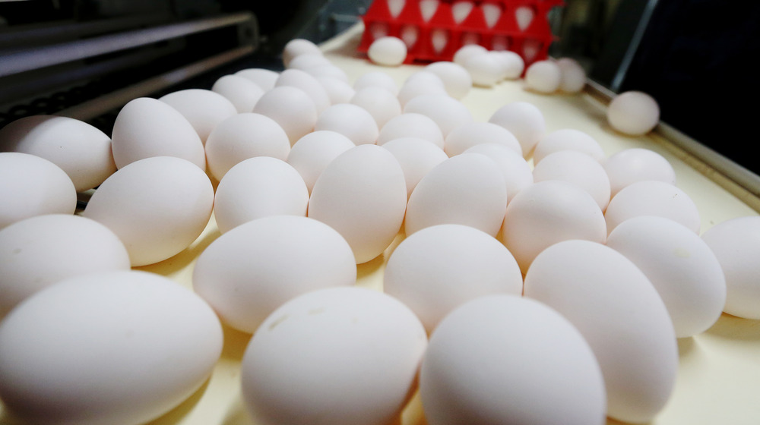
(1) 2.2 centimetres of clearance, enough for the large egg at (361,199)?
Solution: No
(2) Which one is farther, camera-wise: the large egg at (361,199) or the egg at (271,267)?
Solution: The large egg
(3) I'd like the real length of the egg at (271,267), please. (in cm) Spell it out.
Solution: Six centimetres
